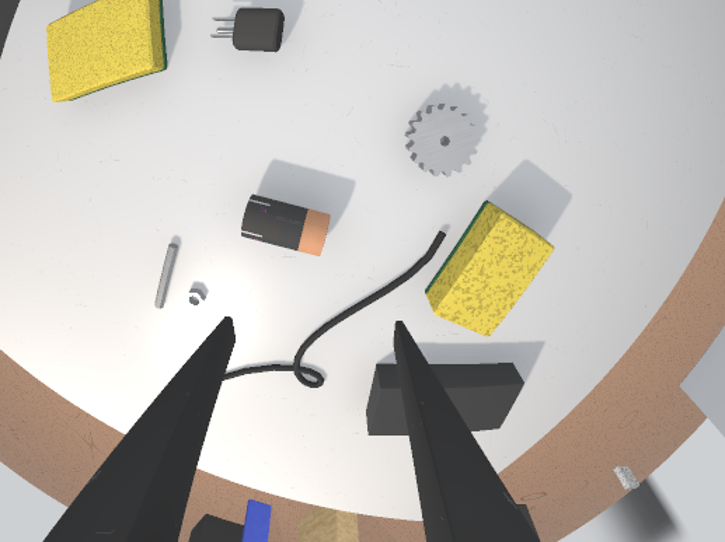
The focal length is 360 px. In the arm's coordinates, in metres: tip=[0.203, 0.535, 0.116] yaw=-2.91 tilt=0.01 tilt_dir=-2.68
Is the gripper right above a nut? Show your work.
Nut: at (192, 301)
Going straight down, the gripper lands at: (325, 206)
Gap right in the picture ≈ -0.122 m
Gap up in the picture ≈ -0.091 m
Picture right, in the arm's axes = (cos(yaw), sin(yaw)) = (cos(-2.91), sin(-2.91)) = (-0.973, -0.230)
Picture up, in the arm's axes = (-sin(yaw), cos(yaw)) = (0.230, -0.973)
Move = gap right × picture right + gap up × picture up = -0.122 × (-0.973, -0.230) + (-0.091) × (0.230, -0.973) = (0.098, 0.117) m
Goal = tip + move = (0.203, 0.535) + (0.098, 0.117) = (0.301, 0.652) m
Distance to move = √(0.098² + 0.117²) = 0.153 m
Lined up (within 0.02 m)? 0.153 ≥ 0.02, so no
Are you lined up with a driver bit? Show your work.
Driver bit: at (166, 275)
Going straight down, the gripper lands at: (325, 206)
Gap right in the picture ≈ -0.142 m
Gap up in the picture ≈ -0.062 m
Picture right, in the arm's axes = (cos(yaw), sin(yaw)) = (cos(-2.91), sin(-2.91)) = (-0.973, -0.230)
Picture up, in the arm's axes = (-sin(yaw), cos(yaw)) = (0.230, -0.973)
Move = gap right × picture right + gap up × picture up = -0.142 × (-0.973, -0.230) + (-0.062) × (0.230, -0.973) = (0.124, 0.093) m
Goal = tip + move = (0.203, 0.535) + (0.124, 0.093) = (0.327, 0.628) m
Distance to move = √(0.124² + 0.093²) = 0.155 m
Lined up (within 0.02 m)? 0.155 ≥ 0.02, so no
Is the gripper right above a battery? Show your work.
Battery: at (285, 224)
Going straight down, the gripper lands at: (325, 206)
Gap right in the picture ≈ -0.027 m
Gap up in the picture ≈ -0.004 m
Picture right, in the arm's axes = (cos(yaw), sin(yaw)) = (cos(-2.91), sin(-2.91)) = (-0.973, -0.230)
Picture up, in the arm's axes = (-sin(yaw), cos(yaw)) = (0.230, -0.973)
Move = gap right × picture right + gap up × picture up = -0.027 × (-0.973, -0.230) + (-0.004) × (0.230, -0.973) = (0.025, 0.010) m
Goal = tip + move = (0.203, 0.535) + (0.025, 0.010) = (0.228, 0.545) m
Distance to move = √(0.025² + 0.010²) = 0.027 m
Lined up (within 0.02 m)? 0.027 ≥ 0.02, so no
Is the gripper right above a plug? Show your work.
Plug: at (254, 28)
Going straight down, the gripper lands at: (325, 206)
Gap right in the picture ≈ -0.049 m
Gap up in the picture ≈ 0.132 m
Picture right, in the arm's axes = (cos(yaw), sin(yaw)) = (cos(-2.91), sin(-2.91)) = (-0.973, -0.230)
Picture up, in the arm's axes = (-sin(yaw), cos(yaw)) = (0.230, -0.973)
Move = gap right × picture right + gap up × picture up = -0.049 × (-0.973, -0.230) + 0.132 × (0.230, -0.973) = (0.078, -0.117) m
Goal = tip + move = (0.203, 0.535) + (0.078, -0.117) = (0.281, 0.418) m
Distance to move = √(0.078² + (-0.117)²) = 0.141 m
Lined up (within 0.02 m)? 0.141 ≥ 0.02, so no
